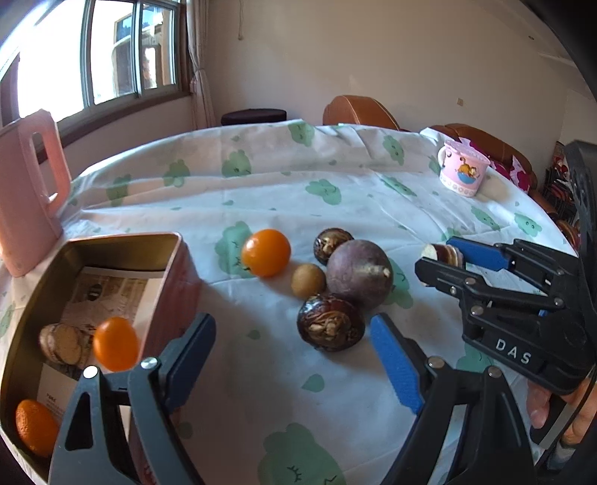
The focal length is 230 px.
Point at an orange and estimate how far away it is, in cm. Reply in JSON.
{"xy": [266, 253], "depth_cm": 16.6}
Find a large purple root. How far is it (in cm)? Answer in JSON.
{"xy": [359, 274], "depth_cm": 13.1}
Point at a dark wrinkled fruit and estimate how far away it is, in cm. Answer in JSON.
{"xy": [330, 327], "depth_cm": 12.0}
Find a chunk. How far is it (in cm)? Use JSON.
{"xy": [440, 254], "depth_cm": 13.6}
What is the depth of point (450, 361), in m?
0.123
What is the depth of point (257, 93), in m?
1.873
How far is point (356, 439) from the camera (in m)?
0.092
